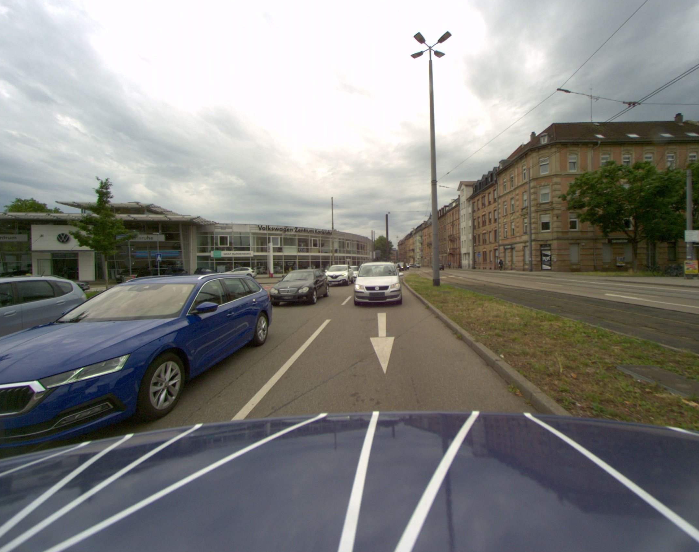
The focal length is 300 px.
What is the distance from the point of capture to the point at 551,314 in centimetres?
828

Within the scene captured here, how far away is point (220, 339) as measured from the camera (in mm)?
4462

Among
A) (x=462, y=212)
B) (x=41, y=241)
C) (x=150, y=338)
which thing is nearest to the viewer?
(x=150, y=338)

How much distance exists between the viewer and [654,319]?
23.1ft

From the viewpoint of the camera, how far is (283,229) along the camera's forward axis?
43.2 meters

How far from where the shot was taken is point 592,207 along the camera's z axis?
27.2 metres

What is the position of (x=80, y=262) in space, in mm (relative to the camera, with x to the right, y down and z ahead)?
(-29157, -1551, 35286)

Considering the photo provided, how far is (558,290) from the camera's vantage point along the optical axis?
14.2 metres

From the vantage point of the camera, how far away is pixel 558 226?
107ft

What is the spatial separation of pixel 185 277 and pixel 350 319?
31094 millimetres

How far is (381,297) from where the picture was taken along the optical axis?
34.0ft

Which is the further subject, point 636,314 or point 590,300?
point 590,300

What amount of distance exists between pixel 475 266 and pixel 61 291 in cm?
5664

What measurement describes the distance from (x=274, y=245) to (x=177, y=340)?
44.7 meters

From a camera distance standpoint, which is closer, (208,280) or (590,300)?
(590,300)

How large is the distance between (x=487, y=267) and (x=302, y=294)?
46724 mm

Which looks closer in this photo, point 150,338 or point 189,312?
point 150,338

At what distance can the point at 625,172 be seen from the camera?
23020mm

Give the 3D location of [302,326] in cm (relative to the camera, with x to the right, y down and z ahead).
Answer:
(-122, 138, 831)

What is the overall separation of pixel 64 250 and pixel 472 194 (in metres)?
60.9

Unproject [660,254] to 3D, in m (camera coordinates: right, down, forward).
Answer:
(37.07, -2.49, 31.56)

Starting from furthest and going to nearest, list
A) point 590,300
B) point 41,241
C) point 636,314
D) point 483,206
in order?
point 483,206 → point 41,241 → point 590,300 → point 636,314

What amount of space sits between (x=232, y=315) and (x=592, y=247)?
41301mm
